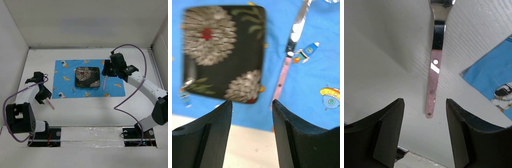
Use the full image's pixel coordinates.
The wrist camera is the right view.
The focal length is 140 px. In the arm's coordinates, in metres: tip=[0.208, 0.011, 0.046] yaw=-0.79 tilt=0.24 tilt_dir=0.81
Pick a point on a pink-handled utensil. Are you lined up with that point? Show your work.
Pink-handled utensil: at (433, 80)
Going straight down, the gripper lands at: (425, 81)
Offset right in the picture ≈ 0.011 m
Offset up in the picture ≈ 0.004 m
Picture right, in the arm's axes = (cos(yaw), sin(yaw)) = (cos(-0.79), sin(-0.79)) = (0.704, -0.710)
Picture up, in the arm's axes = (-sin(yaw), cos(yaw)) = (0.710, 0.704)
Move = offset right · picture right + offset up · picture up = 0.011 · (0.704, -0.710) + 0.004 · (0.710, 0.704) = (0.011, -0.005) m
Goal = tip + move = (0.208, 0.011) + (0.011, -0.005) = (0.219, 0.006) m
Length of the move = √(0.011² + (-0.005)²) = 0.012 m
Lined up (within 0.02 m)? 0.012 < 0.02, so yes
